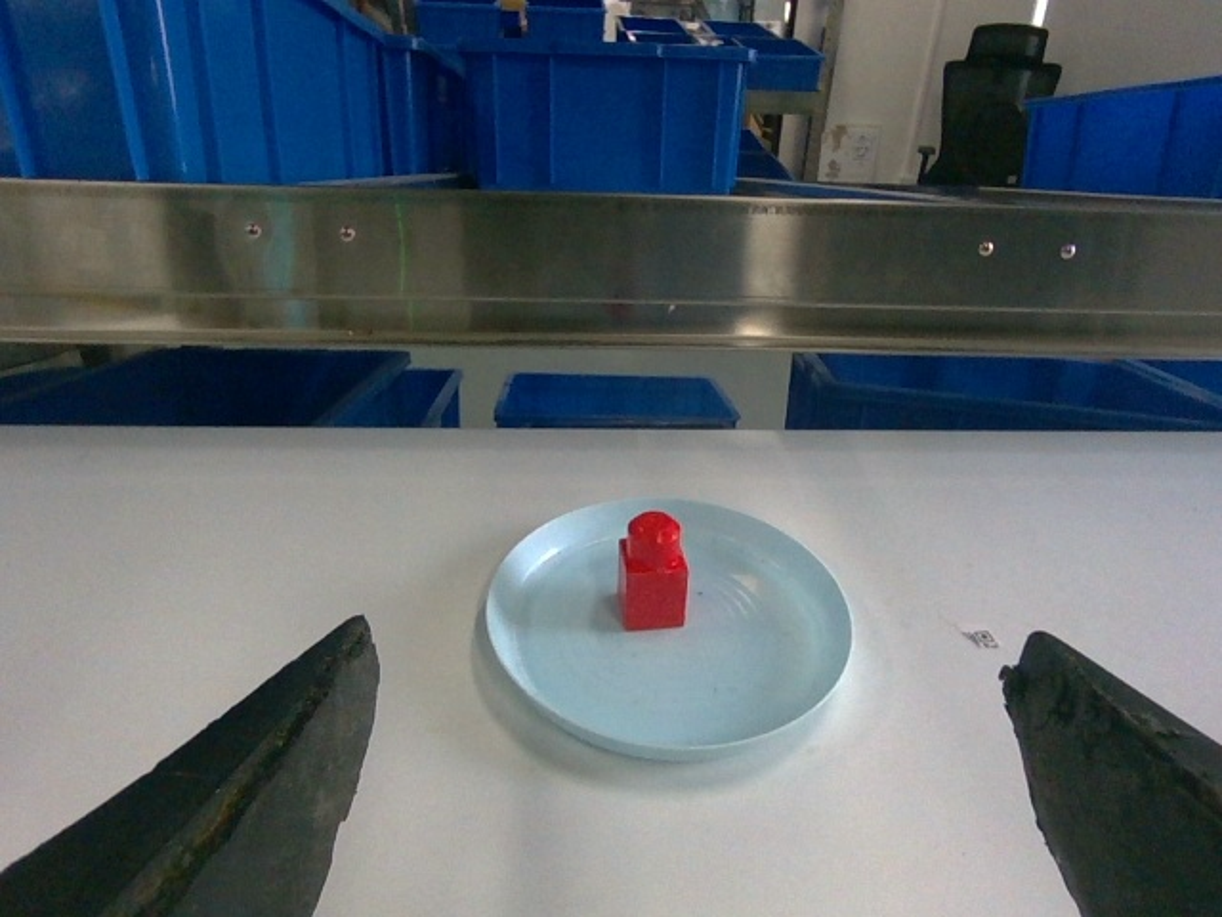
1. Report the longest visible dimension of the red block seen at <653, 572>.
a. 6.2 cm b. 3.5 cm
a.
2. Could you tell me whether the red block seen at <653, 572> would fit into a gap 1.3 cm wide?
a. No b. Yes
a.
